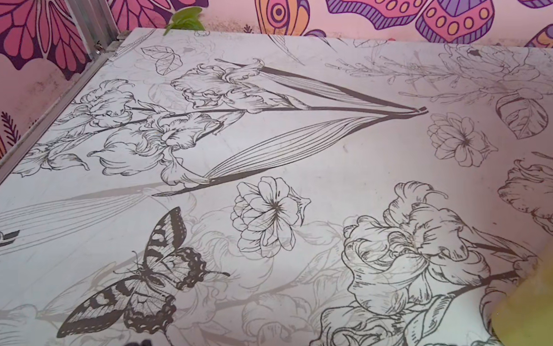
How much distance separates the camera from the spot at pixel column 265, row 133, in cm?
27.7 cm.
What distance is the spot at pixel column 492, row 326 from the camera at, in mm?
158 mm.
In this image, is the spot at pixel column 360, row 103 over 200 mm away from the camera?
Yes.
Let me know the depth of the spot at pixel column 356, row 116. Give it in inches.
11.3 in.
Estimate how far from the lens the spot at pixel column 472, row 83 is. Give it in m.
0.311 m.
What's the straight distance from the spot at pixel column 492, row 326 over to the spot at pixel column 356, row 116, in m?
0.186 m.
